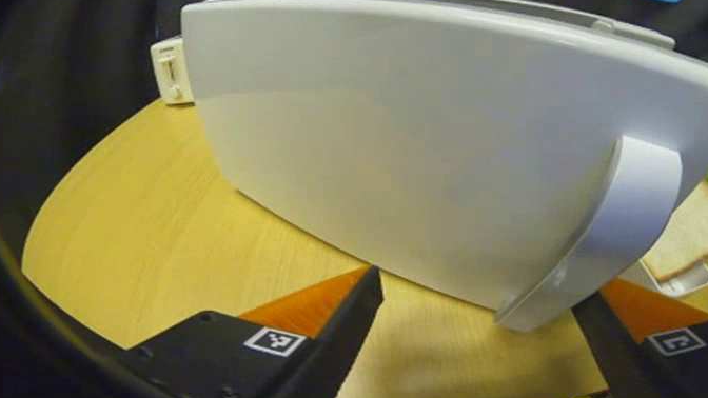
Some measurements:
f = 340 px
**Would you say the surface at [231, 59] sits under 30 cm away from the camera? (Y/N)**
Y.

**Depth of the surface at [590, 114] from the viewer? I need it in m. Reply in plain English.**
In this image, the depth of the surface at [590, 114] is roughly 0.072 m.

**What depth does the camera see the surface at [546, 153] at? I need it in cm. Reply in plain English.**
The surface at [546, 153] lies at roughly 9.2 cm from the camera.

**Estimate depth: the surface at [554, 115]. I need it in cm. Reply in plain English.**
The distance between the lens and the surface at [554, 115] is 8.0 cm.

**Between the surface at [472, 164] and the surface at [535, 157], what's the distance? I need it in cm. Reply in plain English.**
The surface at [472, 164] and the surface at [535, 157] sit about 2.6 cm from each other.

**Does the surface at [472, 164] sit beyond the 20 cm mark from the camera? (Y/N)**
N.

